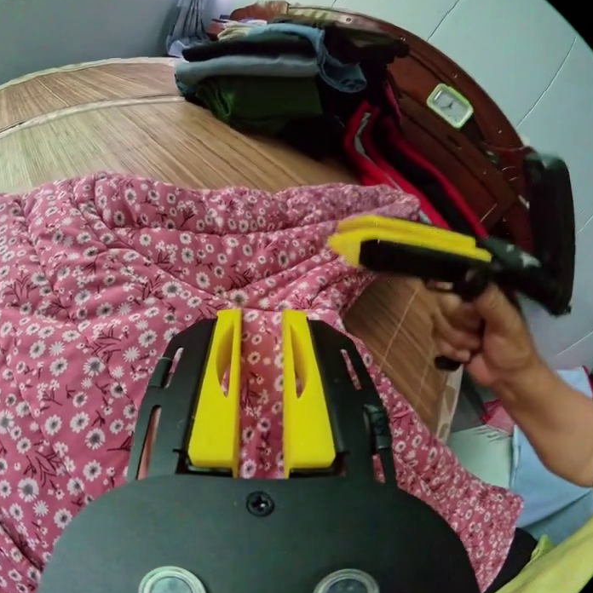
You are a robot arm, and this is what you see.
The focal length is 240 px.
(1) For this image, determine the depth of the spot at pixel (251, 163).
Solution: 436 mm
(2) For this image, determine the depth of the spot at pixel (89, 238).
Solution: 174 mm
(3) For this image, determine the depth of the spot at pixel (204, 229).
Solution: 245 mm
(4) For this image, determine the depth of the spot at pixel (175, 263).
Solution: 211 mm
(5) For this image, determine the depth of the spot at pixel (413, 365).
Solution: 341 mm
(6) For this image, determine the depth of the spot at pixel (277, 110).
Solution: 496 mm
